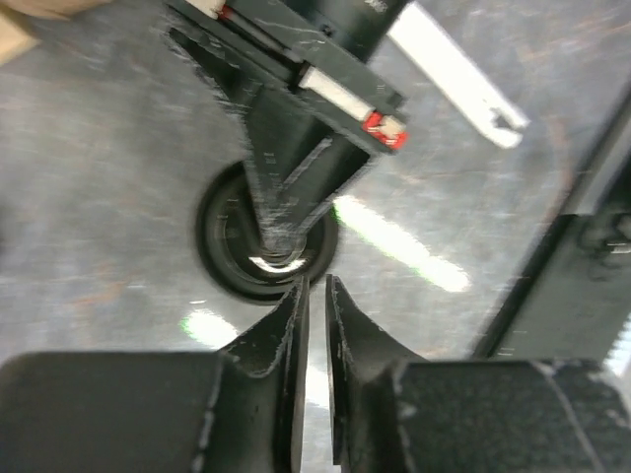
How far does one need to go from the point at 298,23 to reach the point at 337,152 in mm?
63

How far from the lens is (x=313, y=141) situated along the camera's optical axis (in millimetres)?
175

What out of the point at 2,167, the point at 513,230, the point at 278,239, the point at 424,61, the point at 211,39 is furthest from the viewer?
the point at 513,230

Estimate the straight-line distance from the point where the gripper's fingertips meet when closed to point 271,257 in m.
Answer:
0.073

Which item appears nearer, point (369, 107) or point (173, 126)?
point (369, 107)

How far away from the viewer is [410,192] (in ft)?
1.135

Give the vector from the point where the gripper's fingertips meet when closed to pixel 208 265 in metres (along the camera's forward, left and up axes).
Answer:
(0.072, 0.063, 0.003)

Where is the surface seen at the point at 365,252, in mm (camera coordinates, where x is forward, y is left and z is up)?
(340, -39, -13)

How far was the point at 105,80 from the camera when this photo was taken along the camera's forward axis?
30.0 cm

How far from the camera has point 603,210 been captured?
0.374 meters

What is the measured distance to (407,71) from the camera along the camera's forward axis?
342 millimetres

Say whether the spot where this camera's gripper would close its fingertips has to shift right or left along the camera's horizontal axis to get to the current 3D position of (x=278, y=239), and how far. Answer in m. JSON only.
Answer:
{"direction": "left", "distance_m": 0.021}

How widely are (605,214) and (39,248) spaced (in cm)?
50.3

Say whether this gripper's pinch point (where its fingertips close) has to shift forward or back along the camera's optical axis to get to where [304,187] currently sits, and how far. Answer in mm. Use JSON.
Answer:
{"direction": "forward", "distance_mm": 38}

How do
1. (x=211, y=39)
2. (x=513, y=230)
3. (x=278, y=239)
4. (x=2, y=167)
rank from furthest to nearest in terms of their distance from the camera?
(x=513, y=230)
(x=2, y=167)
(x=278, y=239)
(x=211, y=39)

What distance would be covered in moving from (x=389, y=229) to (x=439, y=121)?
0.108m

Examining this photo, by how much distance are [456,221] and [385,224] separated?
6.8cm

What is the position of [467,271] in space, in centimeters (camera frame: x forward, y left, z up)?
(35.8, -13.6, -3.1)

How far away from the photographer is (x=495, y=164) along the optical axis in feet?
1.180

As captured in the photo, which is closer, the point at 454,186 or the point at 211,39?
the point at 211,39

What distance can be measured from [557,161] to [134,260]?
39.4cm

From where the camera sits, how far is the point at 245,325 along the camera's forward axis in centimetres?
32.5

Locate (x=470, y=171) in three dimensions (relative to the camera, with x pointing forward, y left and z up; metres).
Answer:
(0.355, -0.138, 0.061)

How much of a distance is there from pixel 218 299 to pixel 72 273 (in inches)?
4.49

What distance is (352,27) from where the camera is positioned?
13.8 cm

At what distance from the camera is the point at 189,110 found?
311 mm

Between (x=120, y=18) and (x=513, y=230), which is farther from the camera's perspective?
(x=513, y=230)
